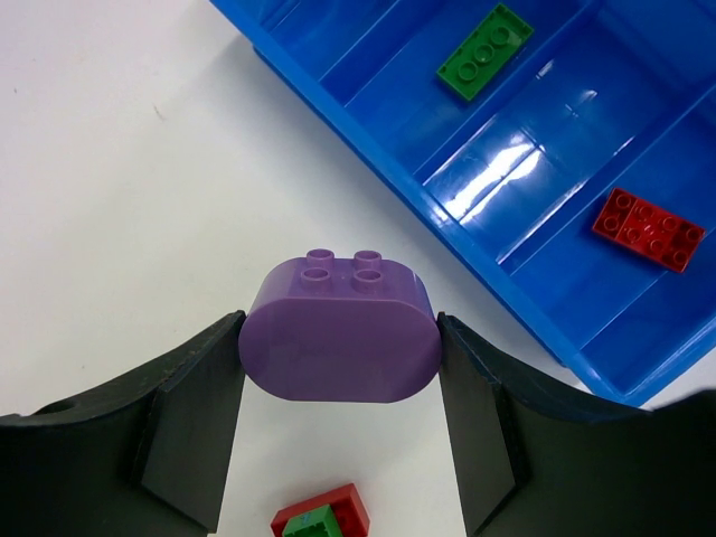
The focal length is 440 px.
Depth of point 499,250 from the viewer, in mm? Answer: roughly 309 millimetres
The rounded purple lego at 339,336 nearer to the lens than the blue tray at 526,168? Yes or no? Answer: yes
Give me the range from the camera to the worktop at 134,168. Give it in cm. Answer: roughly 34.5 centimetres
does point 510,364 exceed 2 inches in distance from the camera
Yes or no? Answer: yes
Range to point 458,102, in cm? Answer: roughly 31.2 centimetres
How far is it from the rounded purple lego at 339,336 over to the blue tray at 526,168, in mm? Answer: roughly 233 millimetres
